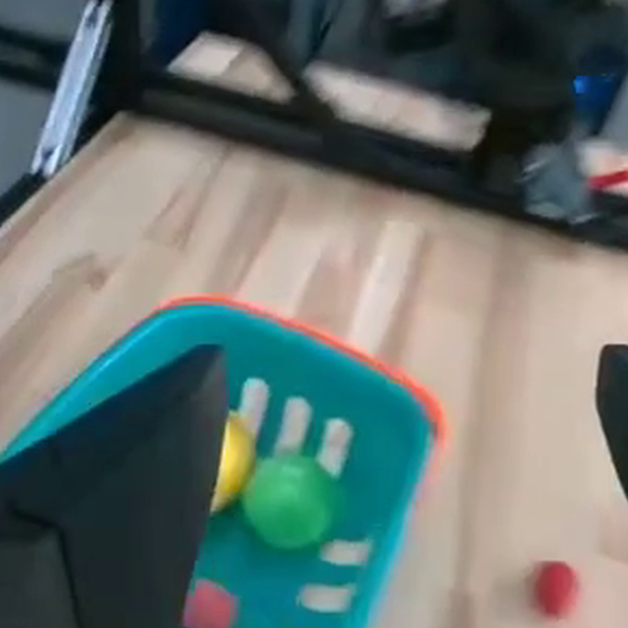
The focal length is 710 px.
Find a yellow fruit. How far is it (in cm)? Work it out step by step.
Location: (241, 451)
Opposite edges: (230, 501), (243, 425)
Apparent size = √((243 − 230)² + (501 − 425)²) = 77 px
Real size ≈ 4.1 cm
Distance from the camera = focal length × real size ÷ apparent size = 710 × 4.1 ÷ 77 = 37.8 cm
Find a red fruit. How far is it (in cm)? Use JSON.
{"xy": [553, 581], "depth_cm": 38.1}
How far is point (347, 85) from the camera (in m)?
0.77
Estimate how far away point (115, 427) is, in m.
0.07
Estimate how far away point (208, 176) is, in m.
0.62
